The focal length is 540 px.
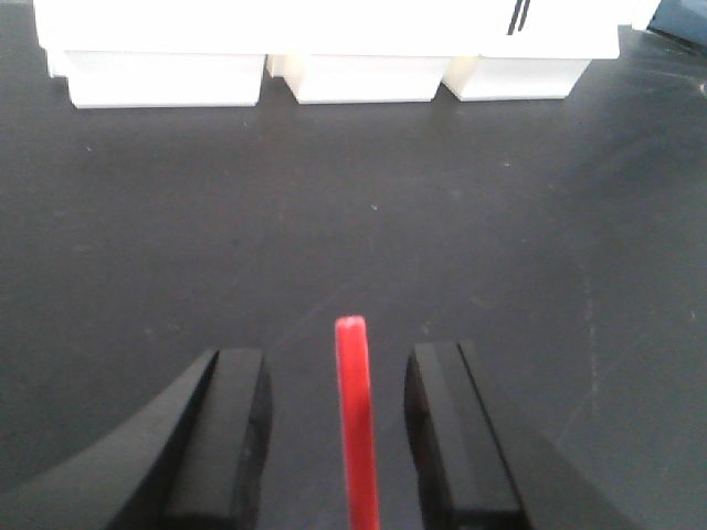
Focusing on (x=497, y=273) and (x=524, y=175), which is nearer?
(x=497, y=273)

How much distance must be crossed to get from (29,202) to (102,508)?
28.1 centimetres

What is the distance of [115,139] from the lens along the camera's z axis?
0.359 meters

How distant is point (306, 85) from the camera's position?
0.428 m

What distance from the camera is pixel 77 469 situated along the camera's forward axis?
7.0 centimetres

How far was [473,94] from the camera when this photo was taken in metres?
0.501

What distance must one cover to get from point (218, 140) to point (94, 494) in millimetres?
335

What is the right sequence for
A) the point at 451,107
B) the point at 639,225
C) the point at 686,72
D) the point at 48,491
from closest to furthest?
the point at 48,491, the point at 639,225, the point at 451,107, the point at 686,72

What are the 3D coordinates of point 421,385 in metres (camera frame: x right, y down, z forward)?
(0.015, 0.026, 0.101)

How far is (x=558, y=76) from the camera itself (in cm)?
52.1

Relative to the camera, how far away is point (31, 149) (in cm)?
33.5

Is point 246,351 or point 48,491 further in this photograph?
point 246,351

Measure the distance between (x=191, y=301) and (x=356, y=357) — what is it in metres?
0.175

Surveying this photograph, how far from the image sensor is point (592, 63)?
0.651 m

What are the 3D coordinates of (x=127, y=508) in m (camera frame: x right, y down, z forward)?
(-0.024, 0.031, 0.064)

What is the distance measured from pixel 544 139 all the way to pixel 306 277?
0.938 feet

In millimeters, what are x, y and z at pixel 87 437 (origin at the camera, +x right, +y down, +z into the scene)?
(-95, 75, 210)

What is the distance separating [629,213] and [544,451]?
382 mm

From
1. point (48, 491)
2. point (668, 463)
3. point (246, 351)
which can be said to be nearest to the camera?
point (48, 491)

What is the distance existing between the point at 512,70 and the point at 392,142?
15.3cm

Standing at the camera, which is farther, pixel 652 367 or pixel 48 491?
pixel 652 367

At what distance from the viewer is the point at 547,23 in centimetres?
55.1

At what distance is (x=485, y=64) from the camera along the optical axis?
47.5cm
